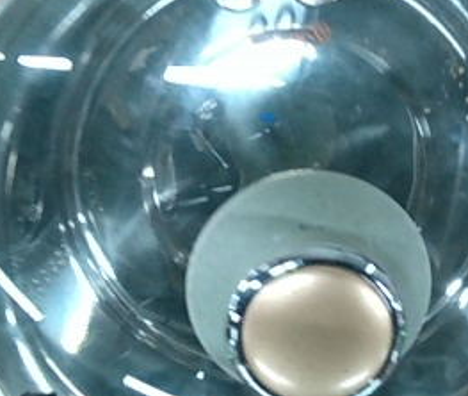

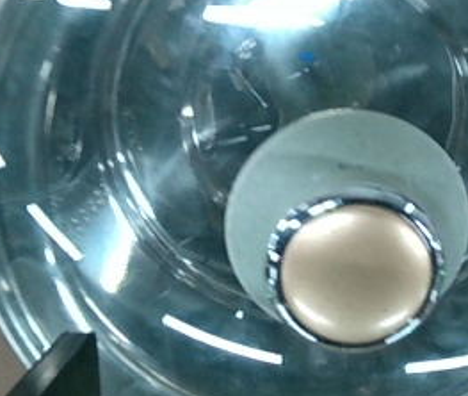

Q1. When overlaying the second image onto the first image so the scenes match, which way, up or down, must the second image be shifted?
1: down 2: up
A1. 1: down

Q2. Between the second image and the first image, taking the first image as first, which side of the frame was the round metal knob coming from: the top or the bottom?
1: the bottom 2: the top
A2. 1: the bottom

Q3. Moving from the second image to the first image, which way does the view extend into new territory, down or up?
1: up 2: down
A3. 1: up

